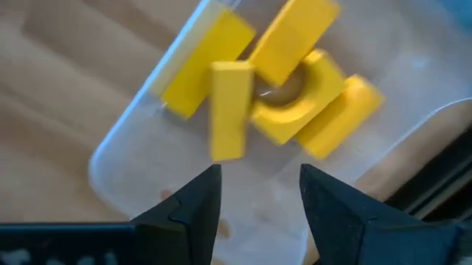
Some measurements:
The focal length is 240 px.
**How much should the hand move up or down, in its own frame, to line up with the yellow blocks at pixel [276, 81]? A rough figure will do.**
Up 3 cm.

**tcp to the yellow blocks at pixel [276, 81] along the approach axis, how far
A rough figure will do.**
7 cm.

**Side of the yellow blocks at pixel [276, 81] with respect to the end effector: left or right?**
Right.

